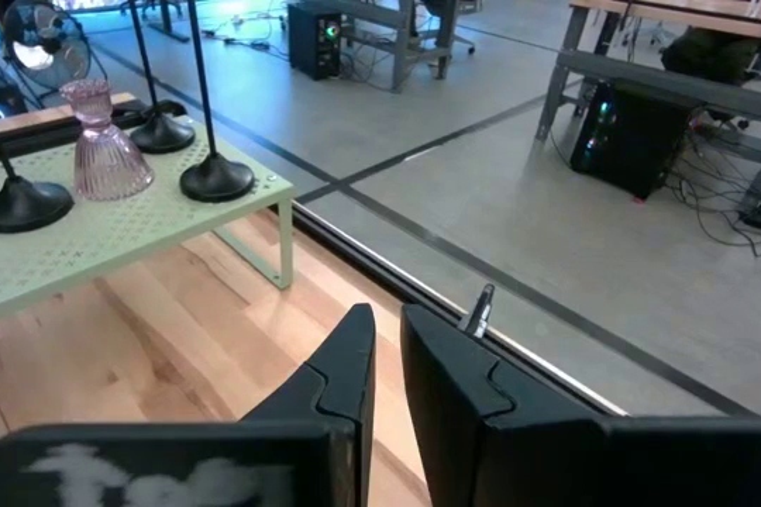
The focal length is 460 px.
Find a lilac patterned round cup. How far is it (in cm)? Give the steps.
Position in the image: (112, 171)
Edges: (99, 80), (117, 198)
Size in pixels = √((117 − 99)² + (198 − 80)²) = 119 px
Physical size ≈ 9.9 cm
Distance = focal length × physical size / size in pixels = 460 × 9.9 / 119 = 38.3 cm
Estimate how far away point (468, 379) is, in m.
0.069
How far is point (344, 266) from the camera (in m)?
0.560
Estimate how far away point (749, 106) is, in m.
2.164
